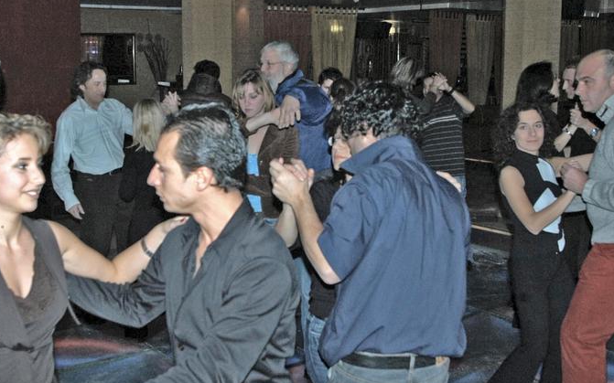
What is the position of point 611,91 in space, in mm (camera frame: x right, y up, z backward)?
(1211, 397, -3321)

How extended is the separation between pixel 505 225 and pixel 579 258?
341cm

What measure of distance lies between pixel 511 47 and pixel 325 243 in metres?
7.98

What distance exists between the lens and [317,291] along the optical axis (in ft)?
9.86

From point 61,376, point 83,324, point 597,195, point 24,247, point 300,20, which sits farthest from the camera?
point 300,20

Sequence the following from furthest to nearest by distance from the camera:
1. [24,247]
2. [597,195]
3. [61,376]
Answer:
[61,376] → [597,195] → [24,247]

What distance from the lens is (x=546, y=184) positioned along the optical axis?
3.55 m

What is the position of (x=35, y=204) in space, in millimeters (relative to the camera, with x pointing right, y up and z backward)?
(-658, -31, -1964)

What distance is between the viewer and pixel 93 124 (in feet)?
17.1

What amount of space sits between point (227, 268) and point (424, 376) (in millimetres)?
790

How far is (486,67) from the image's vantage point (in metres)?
17.5

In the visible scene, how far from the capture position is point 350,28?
17398 millimetres

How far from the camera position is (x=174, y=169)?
5.94 ft

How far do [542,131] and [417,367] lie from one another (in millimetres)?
1636

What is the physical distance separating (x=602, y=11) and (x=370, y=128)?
16.8 metres

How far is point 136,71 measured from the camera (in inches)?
684

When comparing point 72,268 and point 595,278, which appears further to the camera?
point 595,278

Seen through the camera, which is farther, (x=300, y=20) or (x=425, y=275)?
(x=300, y=20)

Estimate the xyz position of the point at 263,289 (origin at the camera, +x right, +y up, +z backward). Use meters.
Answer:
(-0.09, -0.21, -1.74)

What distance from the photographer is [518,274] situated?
3.49 m

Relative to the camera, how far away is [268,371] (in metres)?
1.83

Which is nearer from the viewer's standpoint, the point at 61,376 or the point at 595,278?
the point at 595,278

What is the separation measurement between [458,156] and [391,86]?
3.14 m
